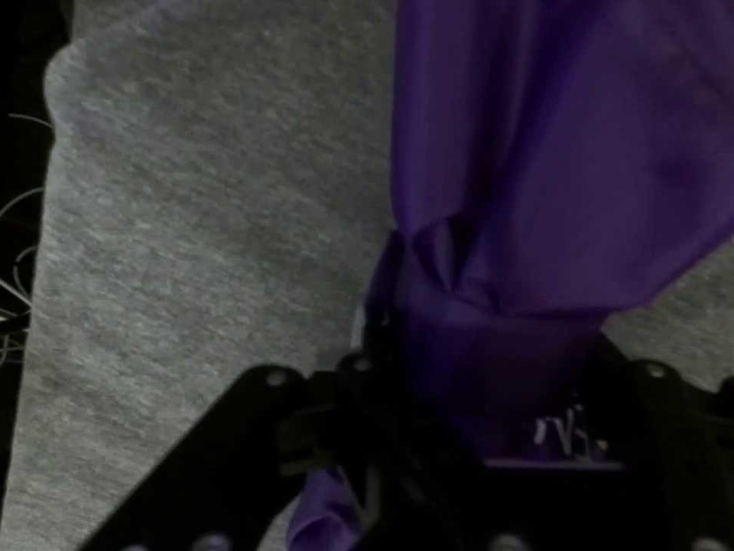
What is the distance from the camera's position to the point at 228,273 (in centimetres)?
16.5

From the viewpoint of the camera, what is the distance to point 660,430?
0.310ft

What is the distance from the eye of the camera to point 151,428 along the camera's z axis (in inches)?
7.45

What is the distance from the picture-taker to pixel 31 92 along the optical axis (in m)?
0.150

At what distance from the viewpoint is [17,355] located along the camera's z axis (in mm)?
1041

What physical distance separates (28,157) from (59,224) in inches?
0.79

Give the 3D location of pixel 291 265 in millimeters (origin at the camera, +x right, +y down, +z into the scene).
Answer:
(-22, -3, 163)

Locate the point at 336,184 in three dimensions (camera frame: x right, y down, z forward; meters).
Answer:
(-0.008, -0.025, 0.152)

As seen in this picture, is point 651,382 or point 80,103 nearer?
point 651,382

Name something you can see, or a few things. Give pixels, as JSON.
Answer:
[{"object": "purple fabric", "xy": [573, 169]}]

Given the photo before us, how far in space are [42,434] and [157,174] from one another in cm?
10.4

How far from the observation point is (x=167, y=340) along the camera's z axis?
0.175 meters

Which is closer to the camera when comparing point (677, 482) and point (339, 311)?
point (677, 482)

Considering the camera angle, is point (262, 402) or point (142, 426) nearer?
point (262, 402)

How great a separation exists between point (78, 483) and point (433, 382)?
0.472 ft

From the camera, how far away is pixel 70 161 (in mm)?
152

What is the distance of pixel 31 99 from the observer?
5.96 inches

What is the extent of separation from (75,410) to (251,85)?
0.123 m
